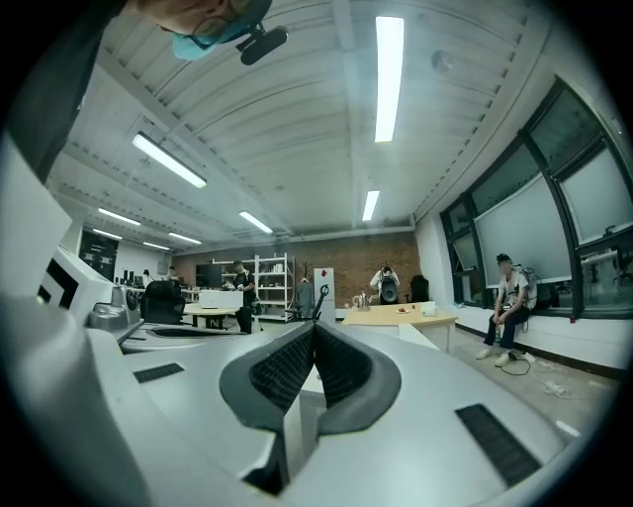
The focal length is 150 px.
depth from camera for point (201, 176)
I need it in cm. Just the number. 168.6
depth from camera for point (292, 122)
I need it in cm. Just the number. 140.2
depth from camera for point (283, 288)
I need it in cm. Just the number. 404.8
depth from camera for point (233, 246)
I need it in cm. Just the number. 539.5
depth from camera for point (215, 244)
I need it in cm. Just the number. 548.1
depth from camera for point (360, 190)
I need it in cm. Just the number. 283.9
